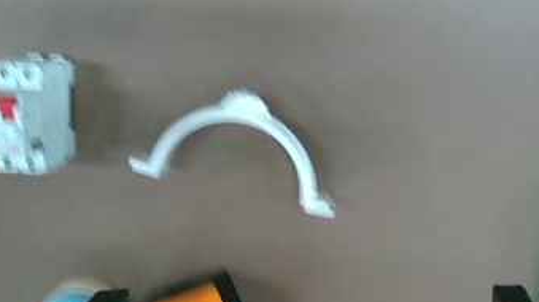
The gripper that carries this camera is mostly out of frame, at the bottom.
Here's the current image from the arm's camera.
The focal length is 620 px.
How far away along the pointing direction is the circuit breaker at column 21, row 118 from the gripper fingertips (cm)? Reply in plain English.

Depth-wise, along the approach, the circuit breaker at column 21, row 118 lies in front of the fingers by 24.6 centimeters.

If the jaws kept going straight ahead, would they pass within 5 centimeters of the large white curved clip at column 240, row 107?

No

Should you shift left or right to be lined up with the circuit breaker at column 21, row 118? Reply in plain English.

The circuit breaker at column 21, row 118 is positioned to the gripper's left.

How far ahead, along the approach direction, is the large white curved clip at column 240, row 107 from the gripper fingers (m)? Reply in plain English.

In the pointing direction, the distance still to close between the jaws and the large white curved clip at column 240, row 107 is 0.281 meters.

